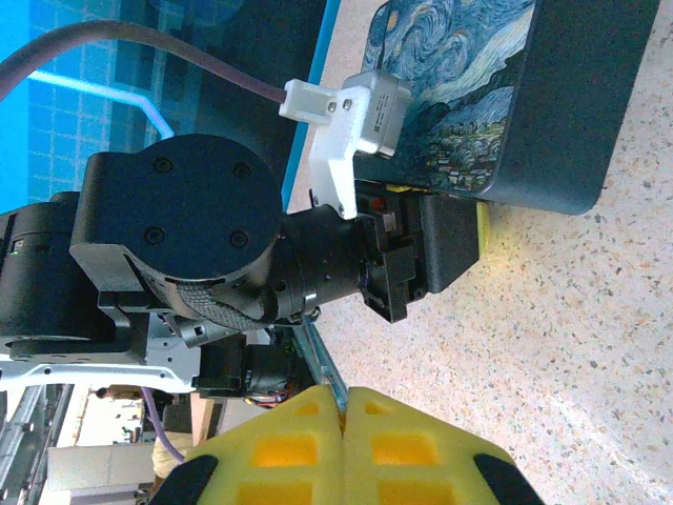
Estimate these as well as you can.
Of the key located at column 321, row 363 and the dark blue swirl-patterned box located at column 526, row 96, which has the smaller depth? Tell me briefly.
The dark blue swirl-patterned box.
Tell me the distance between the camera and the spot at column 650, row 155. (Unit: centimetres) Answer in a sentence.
That's 19.2 centimetres.
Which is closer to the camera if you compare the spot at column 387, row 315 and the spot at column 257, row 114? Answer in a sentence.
The spot at column 387, row 315 is in front.
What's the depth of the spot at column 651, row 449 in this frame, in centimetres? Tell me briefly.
Roughly 17.8 centimetres from the viewpoint.
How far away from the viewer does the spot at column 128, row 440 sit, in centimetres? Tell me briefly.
About 545.3 centimetres.
